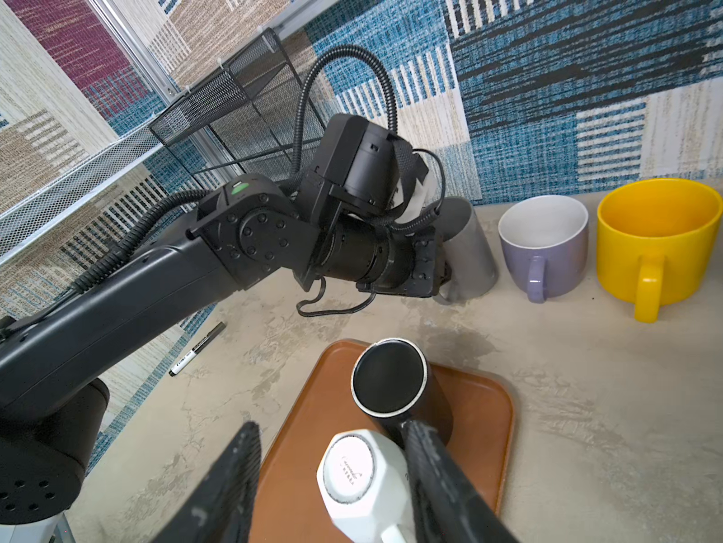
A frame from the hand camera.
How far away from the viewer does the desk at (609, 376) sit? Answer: 32.2 cm
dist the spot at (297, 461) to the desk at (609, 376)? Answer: 35.6 cm
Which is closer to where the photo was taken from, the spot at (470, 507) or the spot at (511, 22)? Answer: The spot at (470, 507)
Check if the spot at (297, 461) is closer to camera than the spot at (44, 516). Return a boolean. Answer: False
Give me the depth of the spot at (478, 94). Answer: 48.2 cm
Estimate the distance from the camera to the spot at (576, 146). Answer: 48.0 cm
